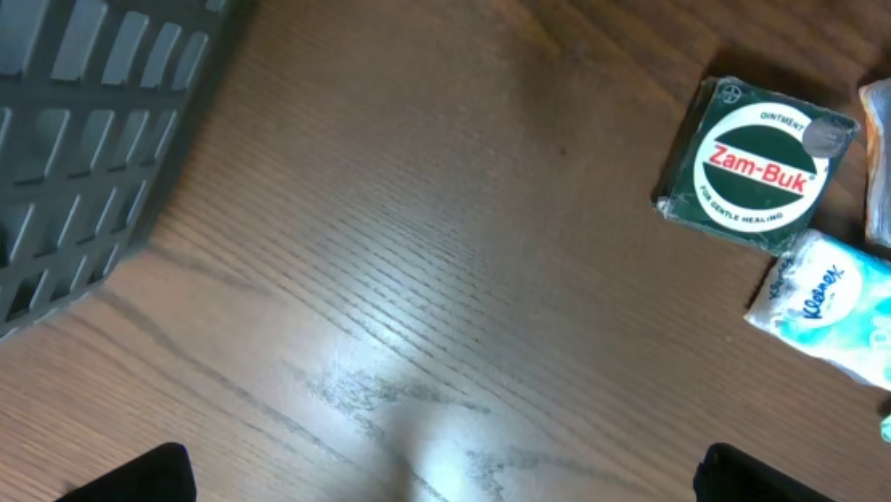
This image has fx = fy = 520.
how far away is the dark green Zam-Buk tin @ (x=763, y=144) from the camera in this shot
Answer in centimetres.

22.6 cm

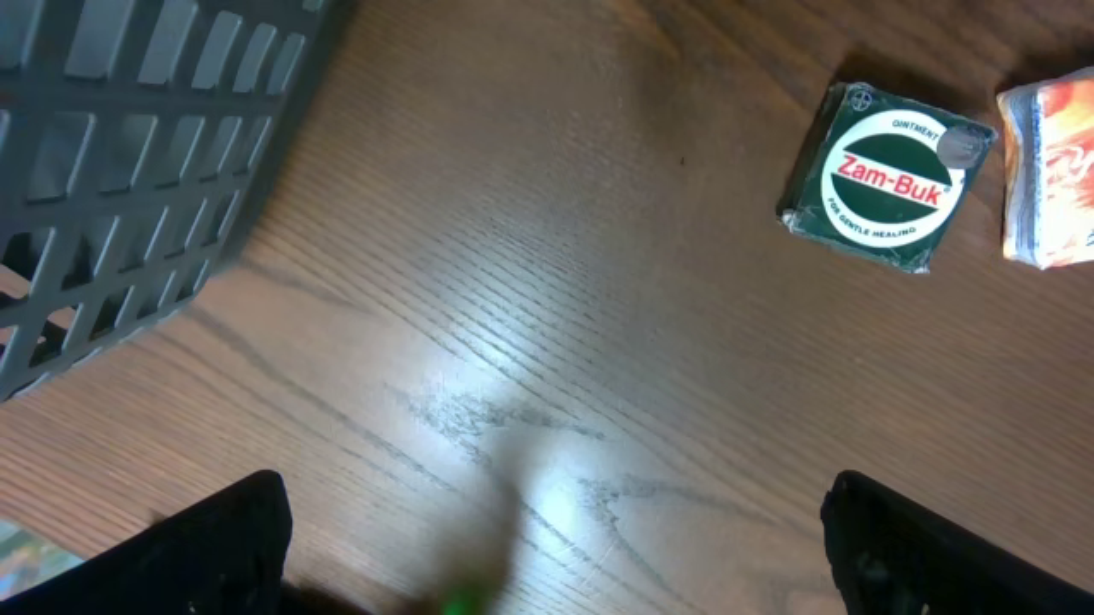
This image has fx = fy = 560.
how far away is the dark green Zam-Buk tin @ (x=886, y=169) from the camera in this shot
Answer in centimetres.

22.8 cm

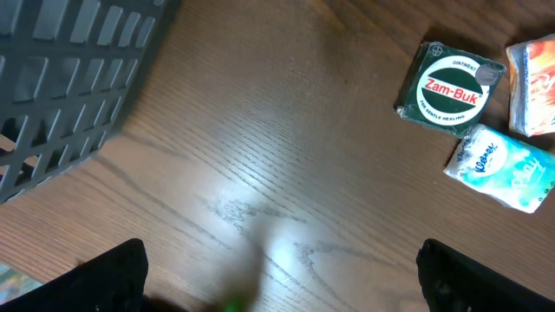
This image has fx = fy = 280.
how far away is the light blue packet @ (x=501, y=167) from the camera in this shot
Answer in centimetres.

23.3 cm

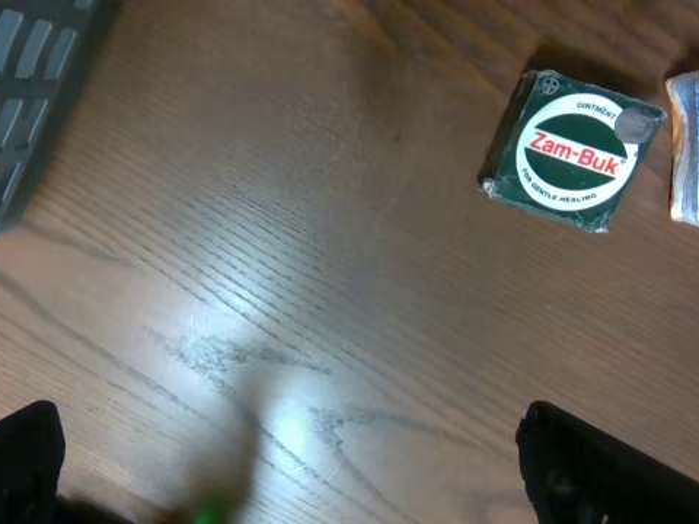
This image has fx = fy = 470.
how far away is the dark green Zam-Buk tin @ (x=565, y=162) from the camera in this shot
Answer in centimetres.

23.0 cm

